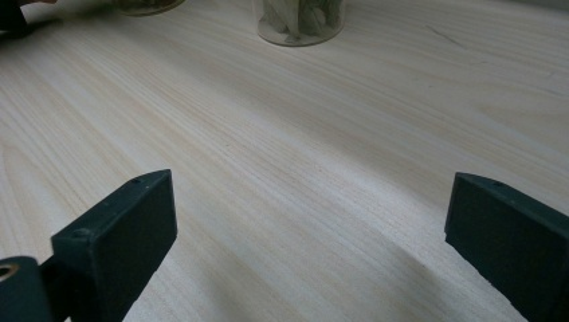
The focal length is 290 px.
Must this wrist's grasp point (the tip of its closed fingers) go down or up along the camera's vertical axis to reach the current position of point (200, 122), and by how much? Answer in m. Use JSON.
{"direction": "up", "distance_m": 0.027}

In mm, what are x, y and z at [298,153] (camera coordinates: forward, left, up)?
(141, -7, 3)

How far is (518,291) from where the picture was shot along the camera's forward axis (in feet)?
0.220

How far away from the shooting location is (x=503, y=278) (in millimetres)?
71

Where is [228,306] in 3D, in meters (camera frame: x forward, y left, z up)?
(0.102, 0.019, -0.051)

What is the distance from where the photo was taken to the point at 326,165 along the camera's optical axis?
0.136 metres

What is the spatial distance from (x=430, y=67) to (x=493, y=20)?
7.4cm

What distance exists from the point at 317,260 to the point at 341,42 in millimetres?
148

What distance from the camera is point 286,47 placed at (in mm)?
196

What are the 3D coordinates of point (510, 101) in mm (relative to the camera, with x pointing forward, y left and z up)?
(152, -119, 31)

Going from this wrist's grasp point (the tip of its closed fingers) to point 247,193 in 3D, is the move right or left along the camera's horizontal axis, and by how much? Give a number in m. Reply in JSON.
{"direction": "left", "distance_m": 0.025}

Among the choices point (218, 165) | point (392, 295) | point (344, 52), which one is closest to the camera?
point (392, 295)

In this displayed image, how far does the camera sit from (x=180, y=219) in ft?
0.408

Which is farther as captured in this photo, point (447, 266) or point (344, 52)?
point (344, 52)

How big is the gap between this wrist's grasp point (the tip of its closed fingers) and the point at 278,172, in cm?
2.6

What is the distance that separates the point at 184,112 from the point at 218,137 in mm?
31

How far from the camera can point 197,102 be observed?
169 mm

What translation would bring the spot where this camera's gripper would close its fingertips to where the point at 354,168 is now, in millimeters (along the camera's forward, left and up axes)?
(21, -24, 3)

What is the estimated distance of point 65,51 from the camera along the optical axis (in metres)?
0.217

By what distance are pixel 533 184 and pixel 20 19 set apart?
14.72 inches

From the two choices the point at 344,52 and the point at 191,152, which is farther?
the point at 344,52

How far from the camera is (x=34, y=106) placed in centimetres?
18.0

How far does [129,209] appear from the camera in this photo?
6.2 cm

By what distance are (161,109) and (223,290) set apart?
0.111 metres

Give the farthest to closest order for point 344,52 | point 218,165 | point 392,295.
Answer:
point 344,52 > point 218,165 > point 392,295

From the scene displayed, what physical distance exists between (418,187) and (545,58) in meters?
0.127
